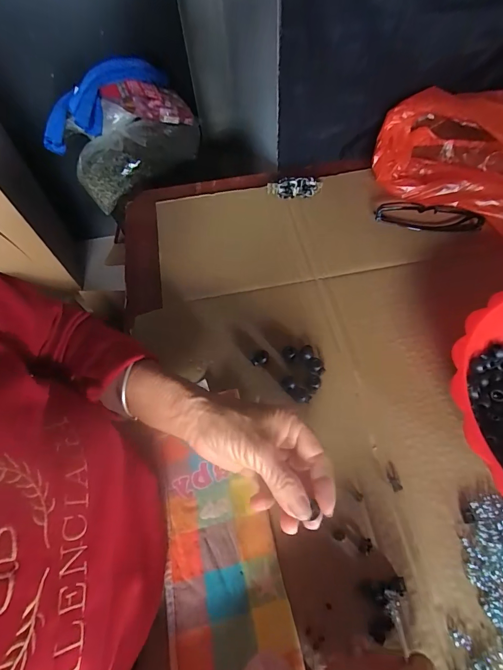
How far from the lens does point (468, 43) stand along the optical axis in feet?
1.369

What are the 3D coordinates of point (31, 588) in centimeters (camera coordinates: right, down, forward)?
(-11.1, 12.8, 17.5)

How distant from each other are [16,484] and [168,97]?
88.2cm

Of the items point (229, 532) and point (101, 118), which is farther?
point (101, 118)

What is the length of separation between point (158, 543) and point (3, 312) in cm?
22.2

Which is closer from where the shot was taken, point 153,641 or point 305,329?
point 153,641

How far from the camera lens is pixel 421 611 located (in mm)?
271

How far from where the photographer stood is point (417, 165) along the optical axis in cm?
50.7

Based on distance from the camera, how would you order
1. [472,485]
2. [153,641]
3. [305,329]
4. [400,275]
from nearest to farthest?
[153,641], [472,485], [305,329], [400,275]

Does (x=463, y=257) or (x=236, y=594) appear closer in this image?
(x=236, y=594)

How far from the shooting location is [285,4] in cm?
37.4

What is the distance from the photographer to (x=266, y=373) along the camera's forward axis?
14.89 inches

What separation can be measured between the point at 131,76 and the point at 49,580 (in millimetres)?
930

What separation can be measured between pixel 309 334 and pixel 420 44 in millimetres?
377

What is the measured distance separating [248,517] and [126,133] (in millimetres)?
870

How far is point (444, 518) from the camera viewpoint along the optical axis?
30.1 centimetres

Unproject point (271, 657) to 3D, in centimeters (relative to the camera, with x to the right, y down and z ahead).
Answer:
(1.5, 24.0, 25.9)

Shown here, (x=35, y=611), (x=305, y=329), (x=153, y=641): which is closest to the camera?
(x=35, y=611)

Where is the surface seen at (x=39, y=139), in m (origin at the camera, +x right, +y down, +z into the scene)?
(-0.566, -0.521, 0.927)

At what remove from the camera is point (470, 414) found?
0.914 feet

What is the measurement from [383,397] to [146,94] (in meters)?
0.819

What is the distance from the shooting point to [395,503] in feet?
1.012

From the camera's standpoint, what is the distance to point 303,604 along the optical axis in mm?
276
